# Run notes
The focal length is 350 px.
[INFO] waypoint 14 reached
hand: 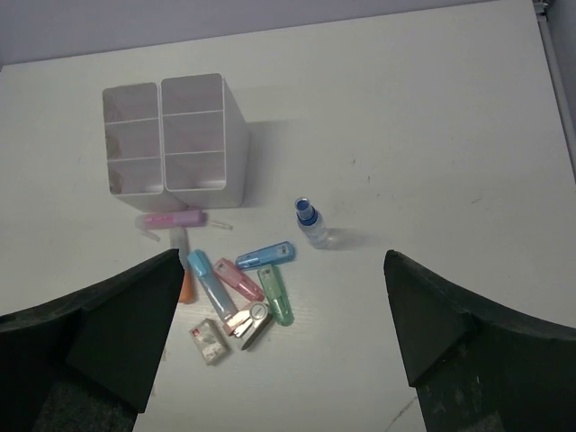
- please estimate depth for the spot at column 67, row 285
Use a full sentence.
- The picture puts the spot at column 67, row 285 at a depth of 22.3 inches.
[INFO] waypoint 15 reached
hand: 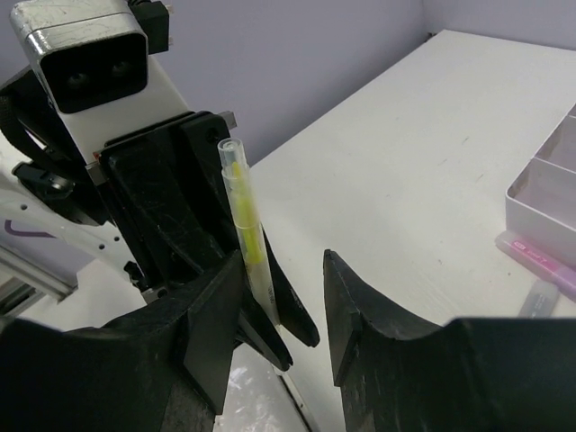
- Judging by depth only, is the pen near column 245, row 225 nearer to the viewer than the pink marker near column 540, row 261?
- yes
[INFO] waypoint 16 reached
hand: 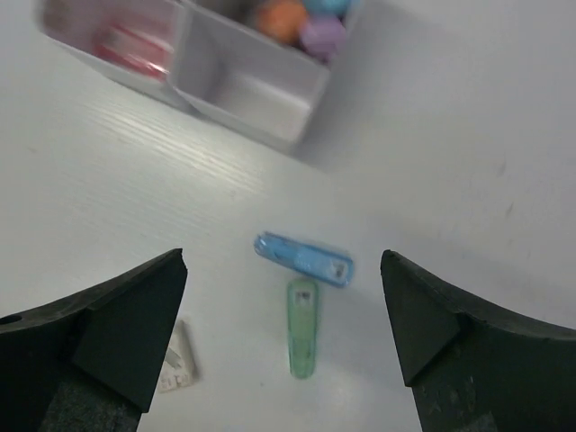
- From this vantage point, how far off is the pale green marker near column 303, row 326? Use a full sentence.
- The distance from the camera to the pale green marker near column 303, row 326 is 11.7 inches.
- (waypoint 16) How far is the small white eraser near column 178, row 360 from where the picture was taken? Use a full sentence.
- Along the camera's viewing axis, the small white eraser near column 178, row 360 is 11.5 inches out.
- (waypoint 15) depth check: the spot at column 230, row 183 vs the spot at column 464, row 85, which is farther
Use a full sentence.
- Of the pair the spot at column 230, row 183 and the spot at column 464, row 85, the one farther out is the spot at column 464, row 85.
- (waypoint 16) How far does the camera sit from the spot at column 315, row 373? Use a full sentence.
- The picture puts the spot at column 315, row 373 at a depth of 12.2 inches.
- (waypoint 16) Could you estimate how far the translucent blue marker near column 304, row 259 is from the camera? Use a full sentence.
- The translucent blue marker near column 304, row 259 appears at a camera distance of 11.6 inches.
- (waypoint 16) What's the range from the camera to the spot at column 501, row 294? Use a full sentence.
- The distance between the lens and the spot at column 501, row 294 is 12.2 inches.
